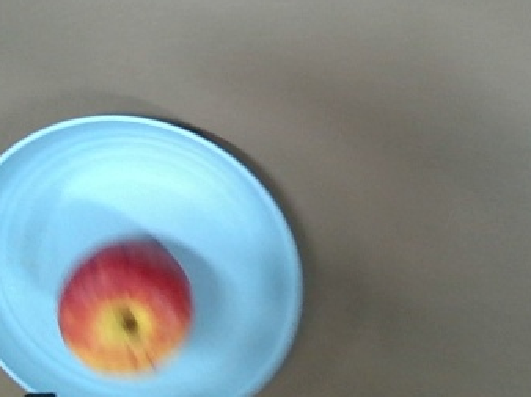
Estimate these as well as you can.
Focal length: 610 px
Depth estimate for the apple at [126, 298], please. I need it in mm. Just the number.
303

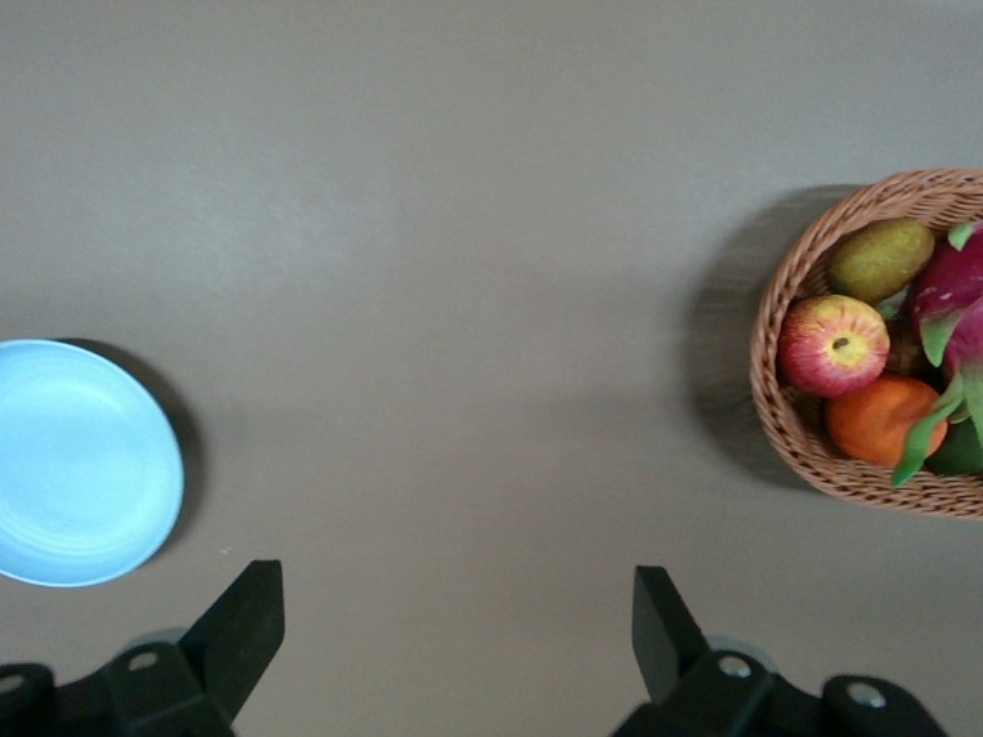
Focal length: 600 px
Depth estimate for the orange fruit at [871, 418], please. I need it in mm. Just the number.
416

